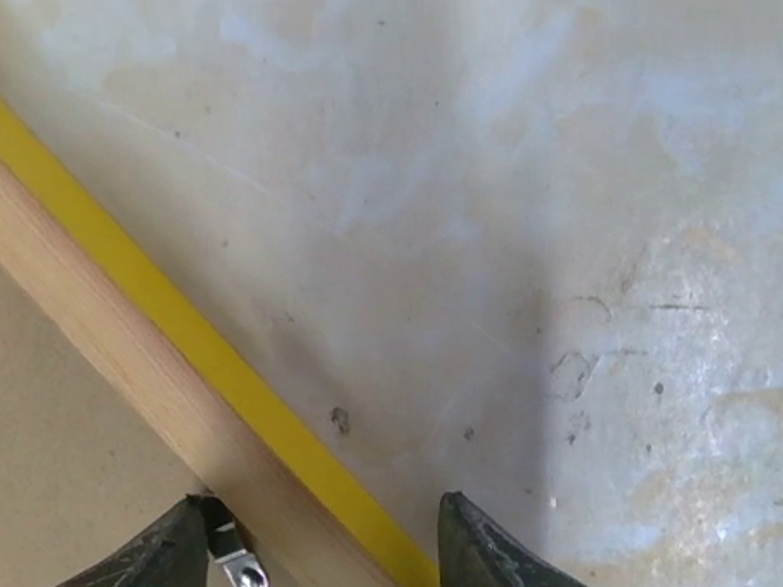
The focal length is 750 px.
[request] distance from fingertips to the small metal clip in inches? Round it. Number only.
[reply] 1
